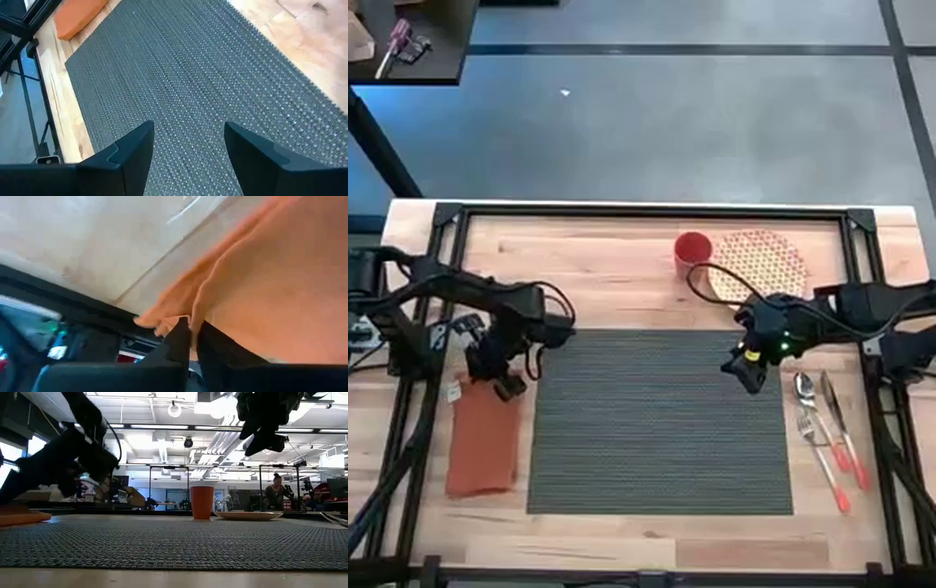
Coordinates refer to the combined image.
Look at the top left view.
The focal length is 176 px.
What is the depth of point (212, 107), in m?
0.261
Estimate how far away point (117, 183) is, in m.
0.055
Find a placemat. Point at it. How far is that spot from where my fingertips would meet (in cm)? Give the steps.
Where the fingertips would meet: at (190, 128), depth: about 10.9 cm
Placemat: at (179, 81), depth: about 29.2 cm
Ahead = object depth - fingertip depth = 29.2 - 10.9 = 18.3 cm
Right of the fingertips: about 0.0 cm
Down from the fingertips: about -4.6 cm
Distance = sqrt(ahead^2 + right^2 + down^2) = sqrt(18.3^2 + 0.0^2 + (-4.6)^2) = 18.9 cm
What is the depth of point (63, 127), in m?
0.404
